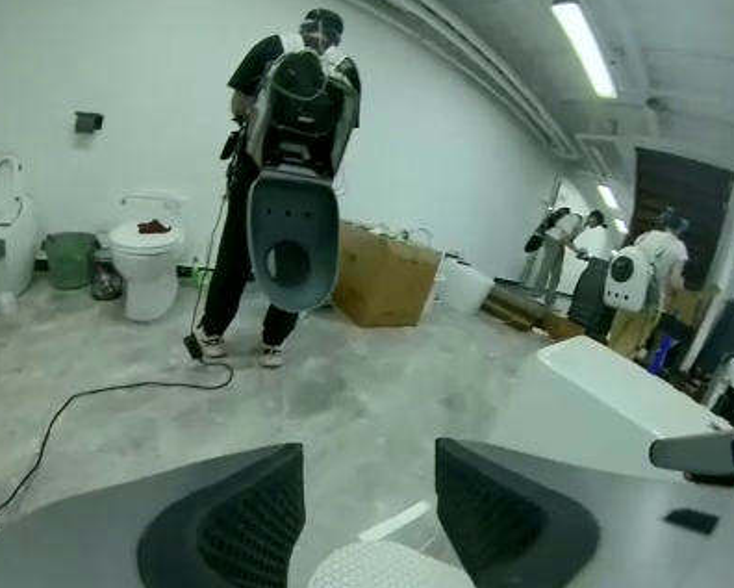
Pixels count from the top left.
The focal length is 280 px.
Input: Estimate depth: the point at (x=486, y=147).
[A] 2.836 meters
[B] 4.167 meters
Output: A
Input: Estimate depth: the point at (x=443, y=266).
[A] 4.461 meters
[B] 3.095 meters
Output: B
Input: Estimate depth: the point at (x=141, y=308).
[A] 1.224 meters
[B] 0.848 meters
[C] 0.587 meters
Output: A
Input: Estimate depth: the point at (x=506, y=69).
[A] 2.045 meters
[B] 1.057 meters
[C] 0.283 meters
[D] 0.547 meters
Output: A
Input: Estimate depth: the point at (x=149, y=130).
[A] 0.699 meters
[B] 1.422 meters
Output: B
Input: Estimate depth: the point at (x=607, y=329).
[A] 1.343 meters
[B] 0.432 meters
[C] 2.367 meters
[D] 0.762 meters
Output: C
